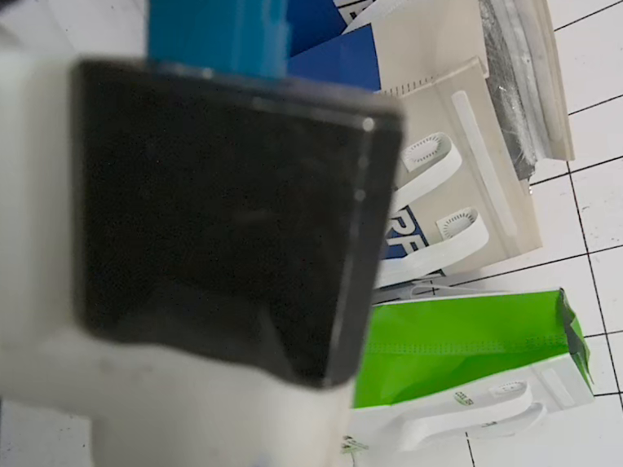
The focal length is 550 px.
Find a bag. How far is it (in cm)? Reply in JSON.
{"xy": [473, 365], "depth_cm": 44.8}
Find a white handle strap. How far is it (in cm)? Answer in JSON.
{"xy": [435, 263], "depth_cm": 45.7}
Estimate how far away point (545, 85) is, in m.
0.436
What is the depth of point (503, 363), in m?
0.435
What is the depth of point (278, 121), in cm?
5.3
